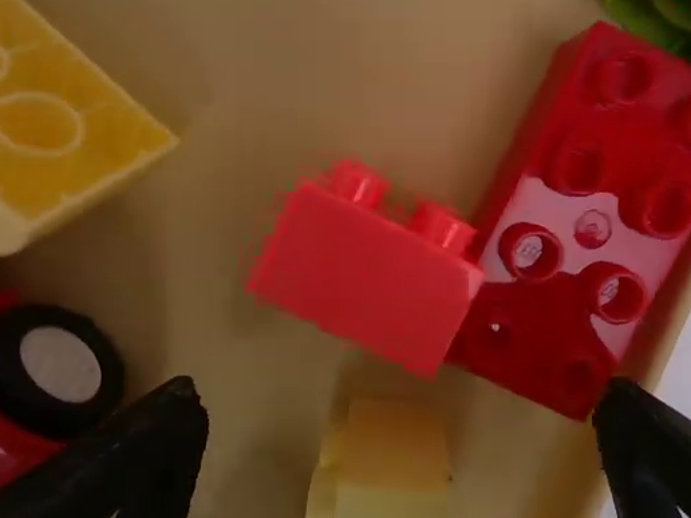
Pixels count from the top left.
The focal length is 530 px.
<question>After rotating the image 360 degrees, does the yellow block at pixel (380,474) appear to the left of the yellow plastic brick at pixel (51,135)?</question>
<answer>no</answer>
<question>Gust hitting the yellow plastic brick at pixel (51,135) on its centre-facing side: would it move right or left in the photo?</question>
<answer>left</answer>
